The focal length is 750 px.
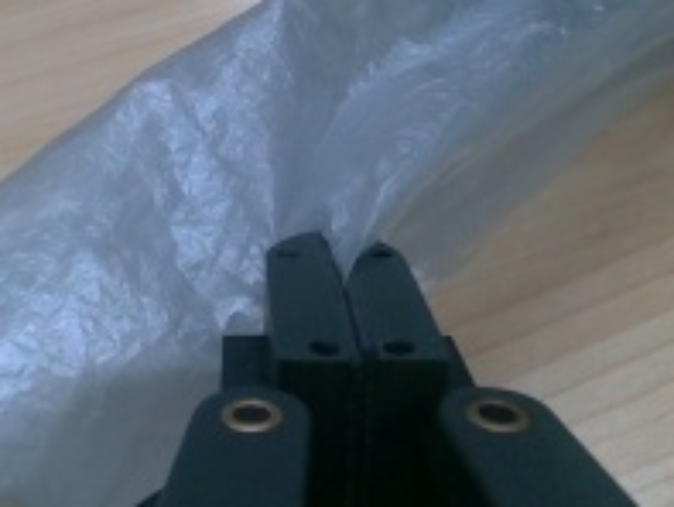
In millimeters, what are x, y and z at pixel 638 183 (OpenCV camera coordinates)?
(98, -23, 257)

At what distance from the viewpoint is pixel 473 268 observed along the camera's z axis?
23.0 centimetres

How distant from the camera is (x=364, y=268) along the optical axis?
107mm

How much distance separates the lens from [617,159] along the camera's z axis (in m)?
0.266

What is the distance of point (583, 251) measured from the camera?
235 mm

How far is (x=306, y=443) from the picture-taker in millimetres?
68

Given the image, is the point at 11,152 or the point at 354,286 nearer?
the point at 354,286

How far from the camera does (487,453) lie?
0.224ft

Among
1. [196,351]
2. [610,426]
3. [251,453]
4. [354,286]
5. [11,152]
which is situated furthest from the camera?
[11,152]

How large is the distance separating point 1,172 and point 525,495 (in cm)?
25.2

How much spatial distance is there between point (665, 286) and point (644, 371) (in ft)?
0.109

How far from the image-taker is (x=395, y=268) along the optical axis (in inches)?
4.21

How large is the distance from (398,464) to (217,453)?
0.025 m

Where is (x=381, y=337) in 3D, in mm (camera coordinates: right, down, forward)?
(5, 9, 85)

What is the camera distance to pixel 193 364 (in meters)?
0.133

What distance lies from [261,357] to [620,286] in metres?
0.162

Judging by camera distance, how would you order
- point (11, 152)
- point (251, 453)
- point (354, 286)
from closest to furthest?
point (251, 453) < point (354, 286) < point (11, 152)

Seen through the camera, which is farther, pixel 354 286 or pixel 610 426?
pixel 610 426

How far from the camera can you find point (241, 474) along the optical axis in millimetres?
63

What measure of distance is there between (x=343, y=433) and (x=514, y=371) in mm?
131

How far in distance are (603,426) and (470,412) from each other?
5.17 inches

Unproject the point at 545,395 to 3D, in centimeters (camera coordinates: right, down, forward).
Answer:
(5.3, 3.7, 19.8)

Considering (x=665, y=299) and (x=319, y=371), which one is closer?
(x=319, y=371)
